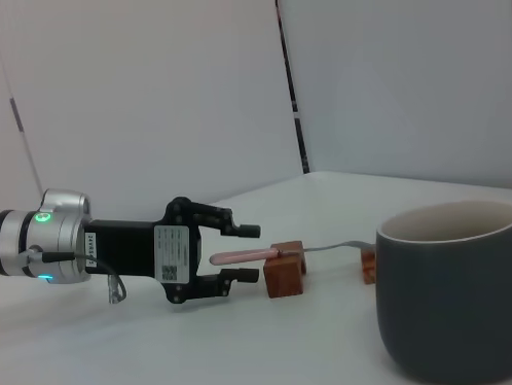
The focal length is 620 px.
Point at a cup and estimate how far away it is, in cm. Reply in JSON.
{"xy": [458, 294], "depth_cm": 32.7}
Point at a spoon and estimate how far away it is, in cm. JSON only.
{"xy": [258, 253], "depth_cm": 53.8}
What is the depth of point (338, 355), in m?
0.410
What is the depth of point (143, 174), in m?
0.906
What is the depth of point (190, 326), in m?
0.506
